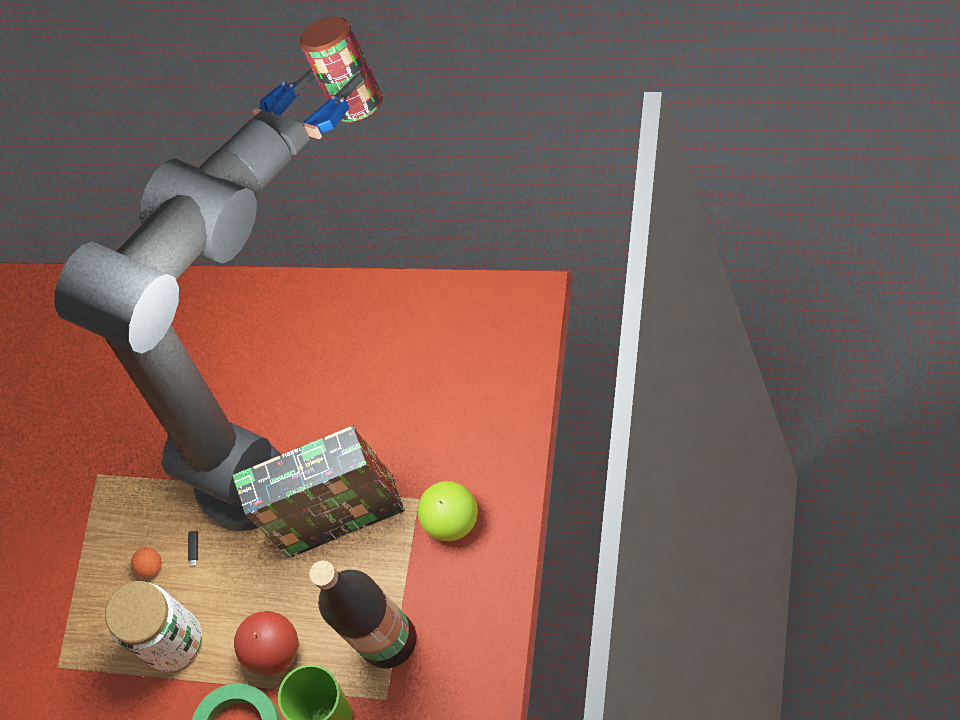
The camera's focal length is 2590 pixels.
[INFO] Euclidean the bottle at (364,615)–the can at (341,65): 0.67 meters.
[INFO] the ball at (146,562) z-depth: 3.37 meters.
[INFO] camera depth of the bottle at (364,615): 3.10 meters.
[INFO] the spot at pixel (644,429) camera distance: 2.87 meters.
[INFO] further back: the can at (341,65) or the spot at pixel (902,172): The spot at pixel (902,172).
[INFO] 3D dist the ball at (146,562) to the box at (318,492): 0.30 meters.
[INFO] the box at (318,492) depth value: 3.21 meters.
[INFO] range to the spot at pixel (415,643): 3.28 meters.
